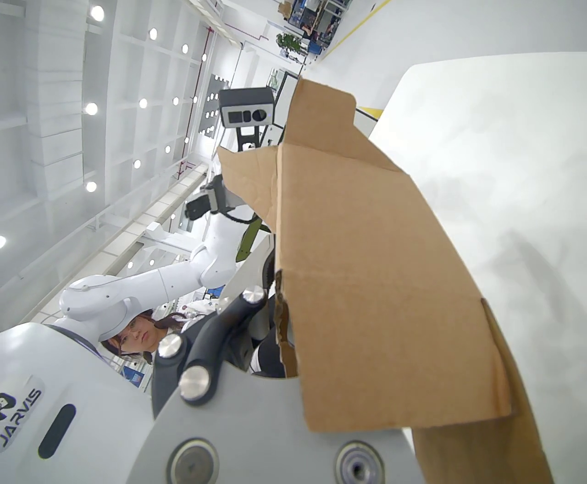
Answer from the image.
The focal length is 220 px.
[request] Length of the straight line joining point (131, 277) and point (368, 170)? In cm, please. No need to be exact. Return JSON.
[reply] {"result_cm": 59}
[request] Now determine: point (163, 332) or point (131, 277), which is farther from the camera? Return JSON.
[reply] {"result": "point (163, 332)"}
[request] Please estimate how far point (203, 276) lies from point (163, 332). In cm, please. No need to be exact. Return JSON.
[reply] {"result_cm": 59}
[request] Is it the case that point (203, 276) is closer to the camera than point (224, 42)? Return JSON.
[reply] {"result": true}
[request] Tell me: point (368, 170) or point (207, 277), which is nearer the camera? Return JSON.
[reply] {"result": "point (368, 170)"}
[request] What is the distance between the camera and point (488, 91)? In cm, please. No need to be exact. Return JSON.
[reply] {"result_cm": 26}
